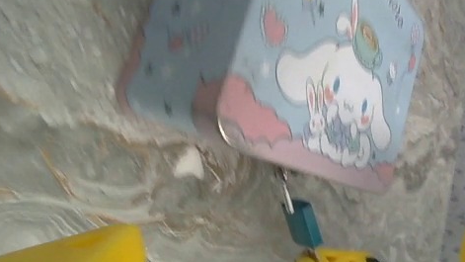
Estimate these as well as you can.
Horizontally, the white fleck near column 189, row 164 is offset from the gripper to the left.
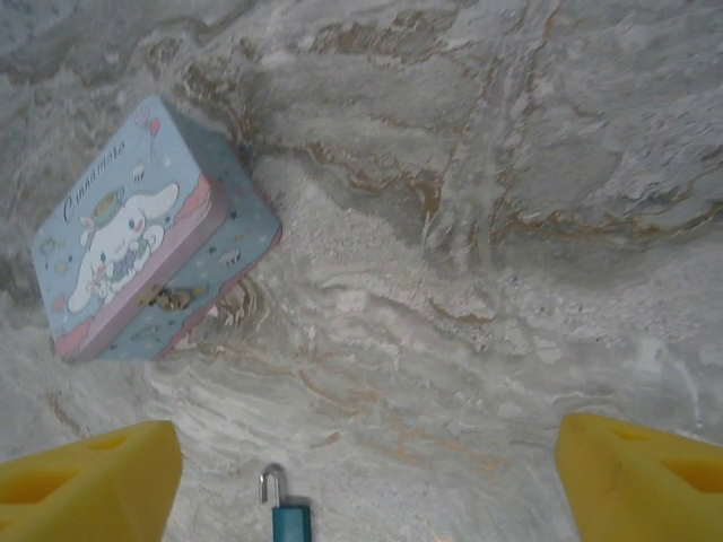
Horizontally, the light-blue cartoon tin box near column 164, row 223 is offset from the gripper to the left.
